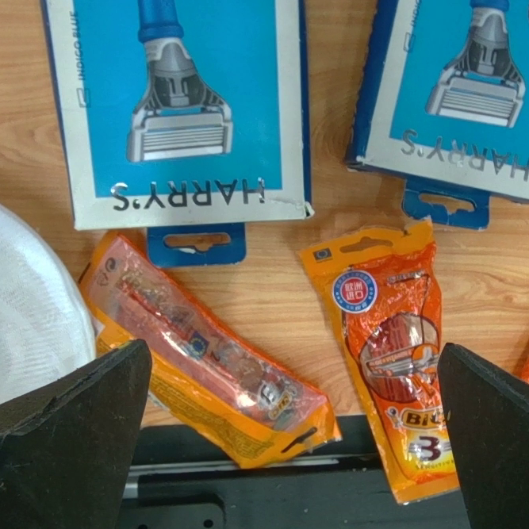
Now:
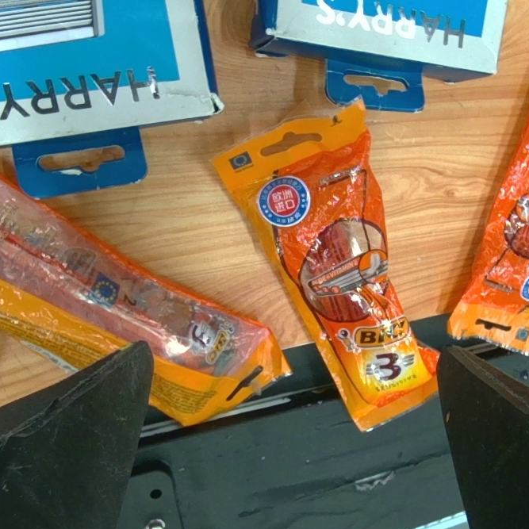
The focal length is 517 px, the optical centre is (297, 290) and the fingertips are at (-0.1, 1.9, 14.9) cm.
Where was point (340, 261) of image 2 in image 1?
[396, 349]
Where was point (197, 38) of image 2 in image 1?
[301, 160]
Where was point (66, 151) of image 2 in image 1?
[186, 233]
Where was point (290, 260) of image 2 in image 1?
[353, 341]
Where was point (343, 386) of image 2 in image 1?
[387, 458]
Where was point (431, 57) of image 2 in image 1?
[497, 187]
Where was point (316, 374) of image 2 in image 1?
[364, 443]
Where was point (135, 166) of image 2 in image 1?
[236, 251]
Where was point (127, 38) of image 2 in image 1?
[246, 155]
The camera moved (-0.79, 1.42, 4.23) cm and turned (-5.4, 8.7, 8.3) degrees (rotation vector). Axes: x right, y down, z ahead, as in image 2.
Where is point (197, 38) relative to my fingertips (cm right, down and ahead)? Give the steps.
Same point in image 1: (301, 160)
Lens distortion: small
Corrected for the turn = (301, 160) rotated by (5.4, -8.7, -8.3) degrees = (198, 111)
Shift in y = 111 - 38 = 73 px
Pixels from centre = 111 - 290 = -179 px
Depth = (focal length * move down - pixels from centre * move ahead) / shift = (517 * 1.42 - (-179) * 4.23) / 73 = (734.14 - (-757.17)) / 73 = 1491.31 / 73 = 20.4 cm
Right of the camera = (x - centre x) * depth / focal length = (197 - 297) * 20.4 / 517 = -3.9 cm
Down from the camera = (y - centre y) * depth / focal length = (38 - 290) * 20.4 / 517 = -9.9 cm
From the fingertips = (right, down, depth) - fingertips = (-3.9, -9.9, 20.4) - (-0.1, 1.9, 14.9) = (-3.8, -11.8, 5.5) cm
Is that point where the fingertips would close? no
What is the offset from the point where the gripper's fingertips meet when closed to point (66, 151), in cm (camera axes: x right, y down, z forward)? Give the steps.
Same point in image 1: (186, 233)
Lens distortion: small
Corrected for the turn = (186, 233) rotated by (5.4, -8.7, -8.3) degrees = (87, 203)
Shift in y = 203 - 151 = 52 px
Pixels from centre = 203 - 290 = -87 px
Depth = (focal length * move down - pixels from centre * move ahead) / shift = (517 * 1.42 - (-87) * 4.23) / 52 = (734.14 - (-368.01)) / 52 = 1102.15 / 52 = 21.2 cm
Right of the camera: about -9.6 cm
Down from the camera: about -5.8 cm
From the fingertips = (right, down, depth) - fingertips = (-9.6, -5.8, 21.2) - (-0.1, 1.9, 14.9) = (-9.5, -7.7, 6.3) cm
Is that point where the fingertips would close? no
